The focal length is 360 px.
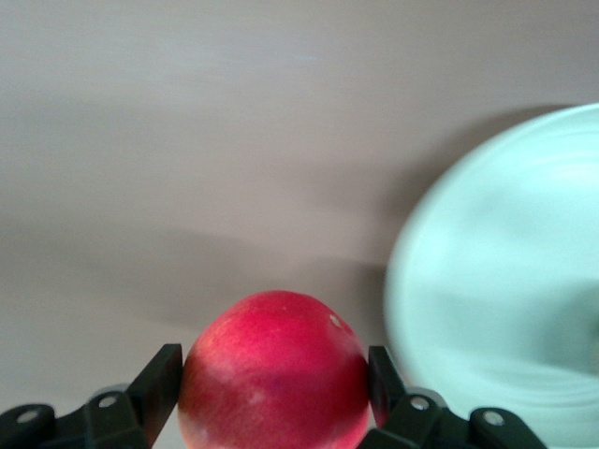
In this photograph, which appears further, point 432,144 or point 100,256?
point 100,256

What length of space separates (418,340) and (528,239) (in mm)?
95

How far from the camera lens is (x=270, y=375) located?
0.415 feet

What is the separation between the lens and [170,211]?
0.841 ft

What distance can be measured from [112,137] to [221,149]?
7.7cm

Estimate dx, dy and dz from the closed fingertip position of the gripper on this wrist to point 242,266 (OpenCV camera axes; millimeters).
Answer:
(-32, -31, 98)

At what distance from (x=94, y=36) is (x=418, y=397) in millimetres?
270

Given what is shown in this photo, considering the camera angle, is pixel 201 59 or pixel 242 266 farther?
pixel 242 266

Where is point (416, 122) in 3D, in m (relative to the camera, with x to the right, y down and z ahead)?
(0.070, -0.063, 0.220)

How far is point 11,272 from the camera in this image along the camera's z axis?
0.941 ft

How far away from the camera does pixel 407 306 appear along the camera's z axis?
23.6 cm

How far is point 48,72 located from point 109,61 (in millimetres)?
45

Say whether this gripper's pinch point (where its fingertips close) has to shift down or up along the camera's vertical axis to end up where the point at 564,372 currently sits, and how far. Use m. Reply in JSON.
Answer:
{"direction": "down", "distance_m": 0.042}

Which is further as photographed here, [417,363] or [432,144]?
[417,363]

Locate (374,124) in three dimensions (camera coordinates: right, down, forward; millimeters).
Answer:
(45, -63, 224)

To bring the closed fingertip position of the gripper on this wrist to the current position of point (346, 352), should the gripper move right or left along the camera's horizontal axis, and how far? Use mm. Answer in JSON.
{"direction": "right", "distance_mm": 28}

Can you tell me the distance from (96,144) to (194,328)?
0.498 feet

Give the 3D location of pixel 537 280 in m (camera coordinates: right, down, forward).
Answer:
(0.153, 0.035, 0.232)

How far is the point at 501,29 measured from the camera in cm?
20.2

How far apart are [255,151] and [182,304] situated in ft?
0.43

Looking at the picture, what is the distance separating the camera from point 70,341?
0.30m

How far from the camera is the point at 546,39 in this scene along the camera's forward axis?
0.20 m

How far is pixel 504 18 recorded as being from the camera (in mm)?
200

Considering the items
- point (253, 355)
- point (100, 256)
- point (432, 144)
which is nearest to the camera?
point (253, 355)

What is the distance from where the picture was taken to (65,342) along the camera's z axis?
300 millimetres

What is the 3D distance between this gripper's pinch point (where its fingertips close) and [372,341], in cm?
12.2

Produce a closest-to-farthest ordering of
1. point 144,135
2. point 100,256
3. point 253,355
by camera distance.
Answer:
1. point 253,355
2. point 144,135
3. point 100,256
